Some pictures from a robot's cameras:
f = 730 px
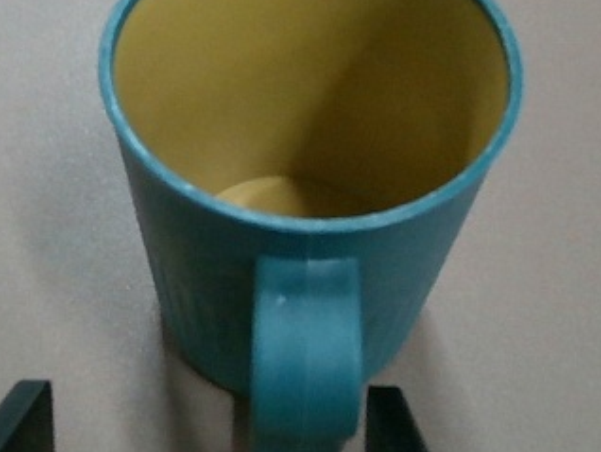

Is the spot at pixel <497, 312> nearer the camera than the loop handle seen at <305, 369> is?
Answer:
No.
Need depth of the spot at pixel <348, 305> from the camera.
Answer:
About 12.4 cm.
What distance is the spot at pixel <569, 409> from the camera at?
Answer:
About 20.7 cm.
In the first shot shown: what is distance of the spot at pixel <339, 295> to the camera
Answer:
About 12.4 cm.
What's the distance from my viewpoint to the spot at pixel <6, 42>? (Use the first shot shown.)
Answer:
About 26.7 cm.
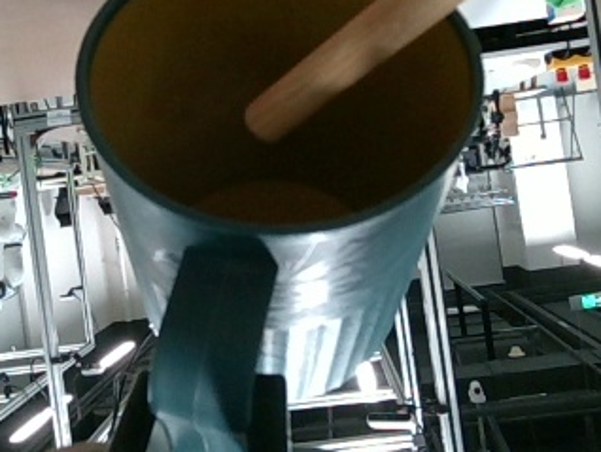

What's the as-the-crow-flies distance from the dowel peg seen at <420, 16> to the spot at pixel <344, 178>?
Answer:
About 8.6 cm.
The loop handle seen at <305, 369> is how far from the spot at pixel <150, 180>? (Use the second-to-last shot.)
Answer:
About 4.2 cm.
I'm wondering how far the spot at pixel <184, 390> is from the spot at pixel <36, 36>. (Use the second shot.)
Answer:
About 111.6 cm.
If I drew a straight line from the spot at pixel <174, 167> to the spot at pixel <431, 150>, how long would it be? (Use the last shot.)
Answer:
About 7.3 cm.
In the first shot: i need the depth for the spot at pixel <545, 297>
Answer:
About 22.5 cm.
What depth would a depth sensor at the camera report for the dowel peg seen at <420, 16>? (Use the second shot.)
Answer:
About 12.7 cm.
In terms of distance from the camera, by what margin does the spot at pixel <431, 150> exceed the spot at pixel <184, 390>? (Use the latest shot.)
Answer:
About 4.0 cm.
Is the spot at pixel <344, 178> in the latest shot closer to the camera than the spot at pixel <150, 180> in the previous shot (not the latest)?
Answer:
No.
